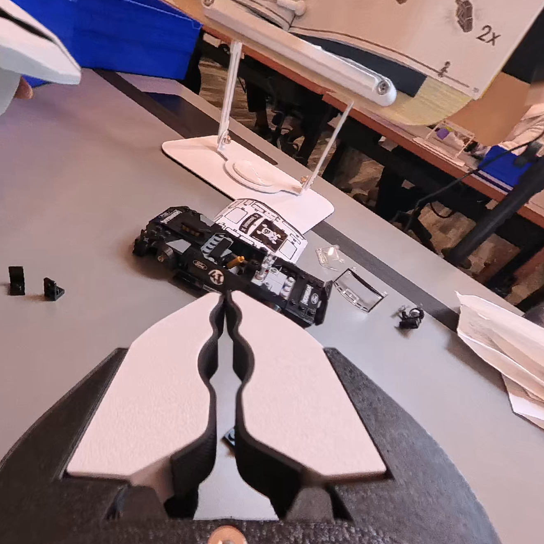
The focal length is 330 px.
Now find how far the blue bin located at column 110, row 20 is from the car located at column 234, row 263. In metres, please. 0.521
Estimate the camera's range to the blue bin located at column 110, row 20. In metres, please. 0.550
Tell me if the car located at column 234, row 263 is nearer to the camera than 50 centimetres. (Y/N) Y.
